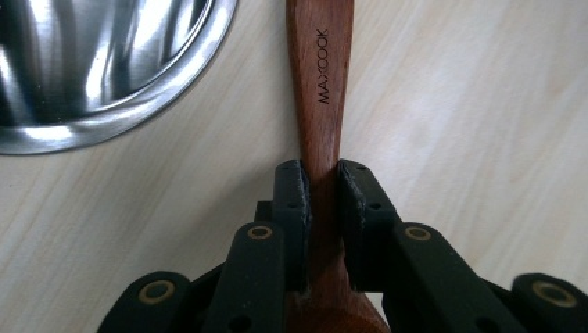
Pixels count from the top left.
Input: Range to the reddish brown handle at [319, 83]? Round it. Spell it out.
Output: four inches
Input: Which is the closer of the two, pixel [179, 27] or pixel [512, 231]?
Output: pixel [179, 27]
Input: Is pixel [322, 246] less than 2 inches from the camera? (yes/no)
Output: no
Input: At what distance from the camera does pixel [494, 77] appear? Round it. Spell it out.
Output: five inches
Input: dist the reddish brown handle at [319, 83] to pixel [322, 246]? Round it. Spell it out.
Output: two inches
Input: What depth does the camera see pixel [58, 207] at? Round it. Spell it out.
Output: four inches
